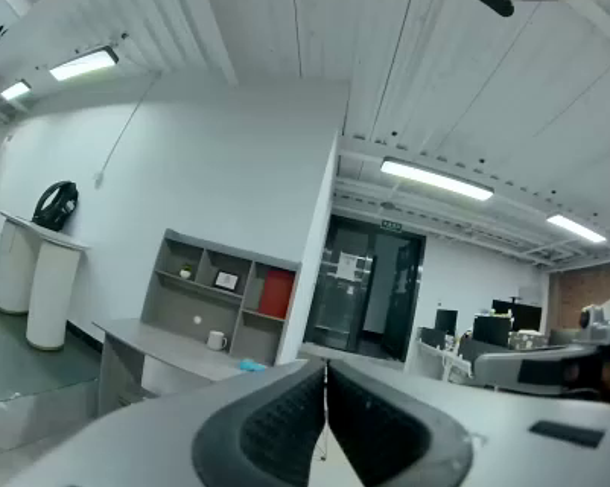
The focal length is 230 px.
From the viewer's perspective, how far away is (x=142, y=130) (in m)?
1.759

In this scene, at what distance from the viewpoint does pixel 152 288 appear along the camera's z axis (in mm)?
1309

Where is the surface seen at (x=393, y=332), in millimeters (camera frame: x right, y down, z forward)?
(1661, 1703, 3997)

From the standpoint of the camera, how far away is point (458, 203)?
282.7cm

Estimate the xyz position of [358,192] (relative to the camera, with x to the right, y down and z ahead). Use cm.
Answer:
(77.4, -75.3, 325.7)

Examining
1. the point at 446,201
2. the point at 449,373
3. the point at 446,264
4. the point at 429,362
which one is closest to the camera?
the point at 449,373

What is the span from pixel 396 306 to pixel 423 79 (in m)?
3.781

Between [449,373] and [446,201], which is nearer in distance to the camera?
[449,373]

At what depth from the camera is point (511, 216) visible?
269.4 centimetres

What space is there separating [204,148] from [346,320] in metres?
3.471

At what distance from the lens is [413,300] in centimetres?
375.5

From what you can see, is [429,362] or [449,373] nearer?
[449,373]

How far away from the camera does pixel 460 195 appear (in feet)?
8.891

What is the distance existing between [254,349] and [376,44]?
2.231 meters

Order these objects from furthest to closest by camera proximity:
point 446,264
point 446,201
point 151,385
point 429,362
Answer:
point 446,264 > point 429,362 > point 446,201 > point 151,385

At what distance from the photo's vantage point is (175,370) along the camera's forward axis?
49.80 inches

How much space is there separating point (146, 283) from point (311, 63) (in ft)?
6.936

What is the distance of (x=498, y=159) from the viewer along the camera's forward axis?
1.911 metres

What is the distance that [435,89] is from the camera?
59.12 inches

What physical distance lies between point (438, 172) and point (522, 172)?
4.022ft

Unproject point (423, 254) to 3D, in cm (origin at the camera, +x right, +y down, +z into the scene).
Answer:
(217.0, 20.8, 387.6)

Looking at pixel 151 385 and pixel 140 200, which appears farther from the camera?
pixel 140 200

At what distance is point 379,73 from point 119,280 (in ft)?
8.419
